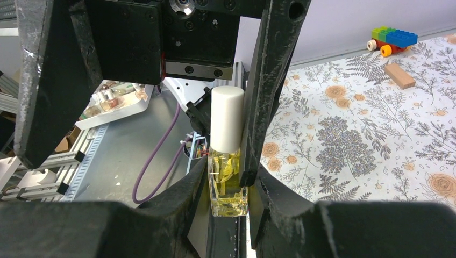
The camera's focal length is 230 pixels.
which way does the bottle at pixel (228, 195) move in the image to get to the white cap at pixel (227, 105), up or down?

Up.

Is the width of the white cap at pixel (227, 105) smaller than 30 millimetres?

Yes.

